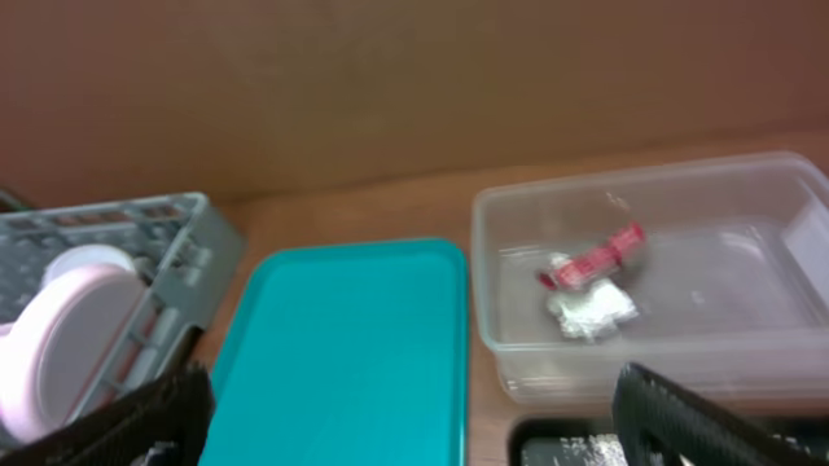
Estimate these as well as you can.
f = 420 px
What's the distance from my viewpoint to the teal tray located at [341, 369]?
The teal tray located at [341, 369] sits about 48.0 cm away.
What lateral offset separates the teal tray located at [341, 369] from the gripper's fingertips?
About 8.1 cm left, I think.
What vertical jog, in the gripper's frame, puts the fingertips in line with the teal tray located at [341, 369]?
The TCP, moving up or down in the gripper's own frame to center on the teal tray located at [341, 369], needs to go 27.2 cm down.
